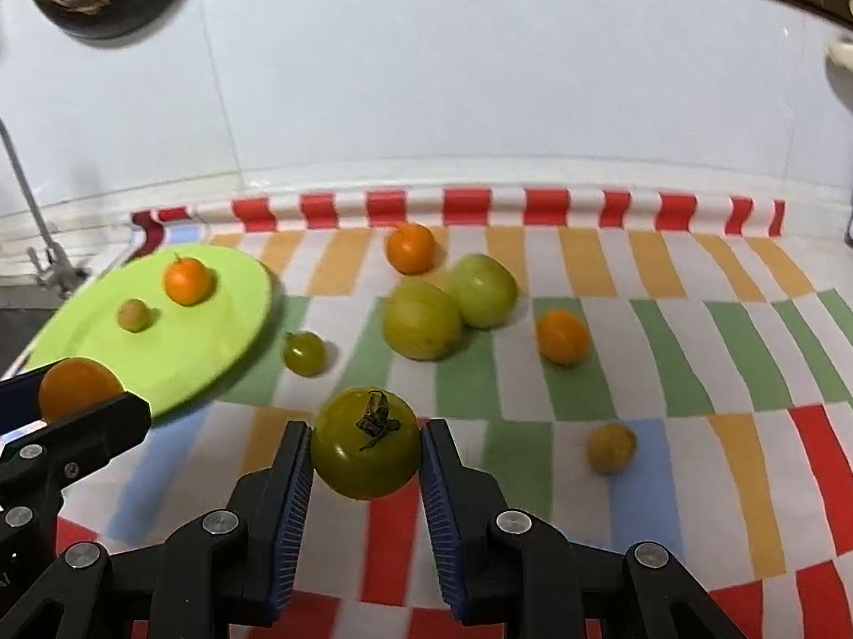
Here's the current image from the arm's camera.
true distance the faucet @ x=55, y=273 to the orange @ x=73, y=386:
40.9 centimeters
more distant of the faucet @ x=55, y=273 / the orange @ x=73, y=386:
the faucet
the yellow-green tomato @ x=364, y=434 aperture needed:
2.7 centimeters
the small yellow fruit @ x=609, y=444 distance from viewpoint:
20.4 centimeters
